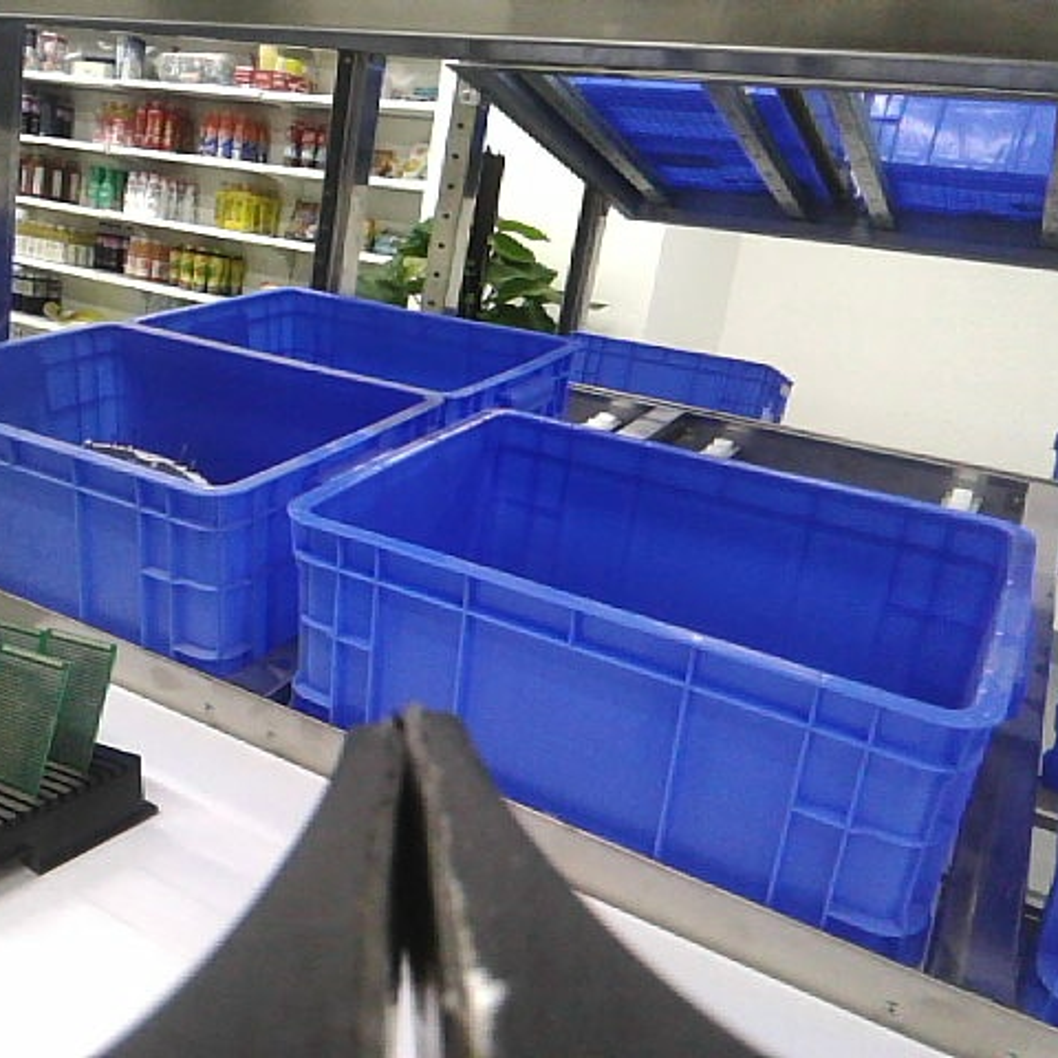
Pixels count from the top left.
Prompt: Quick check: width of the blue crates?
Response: Around 16.6 inches.

